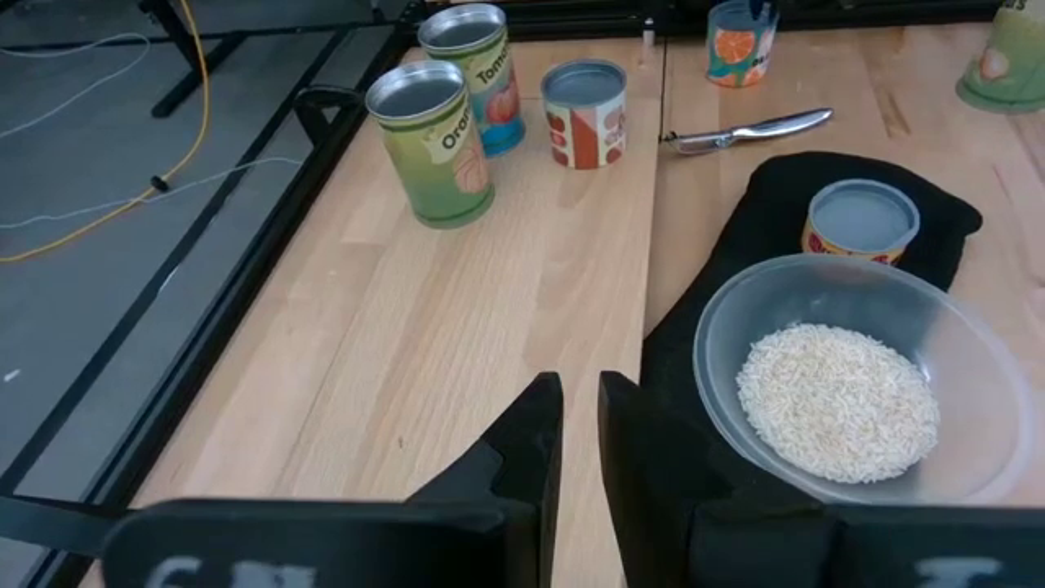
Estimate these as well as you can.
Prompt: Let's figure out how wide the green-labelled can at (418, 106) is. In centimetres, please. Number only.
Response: 6

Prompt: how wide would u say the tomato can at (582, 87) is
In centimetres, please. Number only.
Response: 6

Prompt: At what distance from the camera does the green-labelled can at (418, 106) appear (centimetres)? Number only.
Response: 36

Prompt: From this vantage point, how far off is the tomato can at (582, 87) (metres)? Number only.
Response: 0.40

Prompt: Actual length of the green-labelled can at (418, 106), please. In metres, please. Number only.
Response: 0.12

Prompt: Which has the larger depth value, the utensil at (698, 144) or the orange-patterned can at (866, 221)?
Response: utensil

